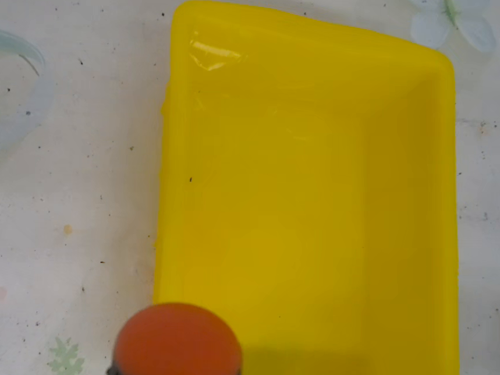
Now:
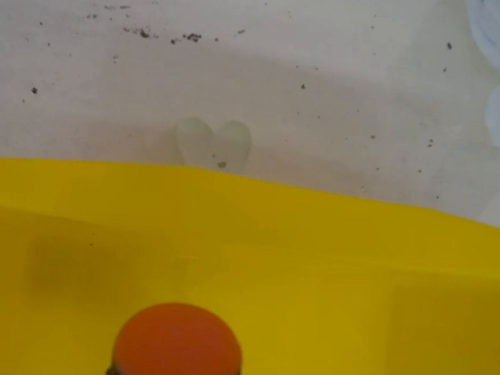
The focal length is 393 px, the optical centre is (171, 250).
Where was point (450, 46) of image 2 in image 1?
out of view
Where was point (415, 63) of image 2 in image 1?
[367, 1]
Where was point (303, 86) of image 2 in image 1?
[305, 13]
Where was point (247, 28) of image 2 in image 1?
out of view
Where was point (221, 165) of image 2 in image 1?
hidden
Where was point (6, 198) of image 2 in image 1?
[203, 15]
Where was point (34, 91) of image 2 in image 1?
[163, 15]
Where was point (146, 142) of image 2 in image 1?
hidden
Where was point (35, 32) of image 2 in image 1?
out of view
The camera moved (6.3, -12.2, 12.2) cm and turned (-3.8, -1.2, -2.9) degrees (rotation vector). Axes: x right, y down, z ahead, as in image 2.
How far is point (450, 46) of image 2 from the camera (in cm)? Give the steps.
In image 1: out of view, so can't triangulate
Depth ≈ 19.2 cm
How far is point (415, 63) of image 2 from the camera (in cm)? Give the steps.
In image 1: (367, 1)
Lens distortion: small, but non-square pixels can throw off triangulation
Depth ≈ 18.8 cm
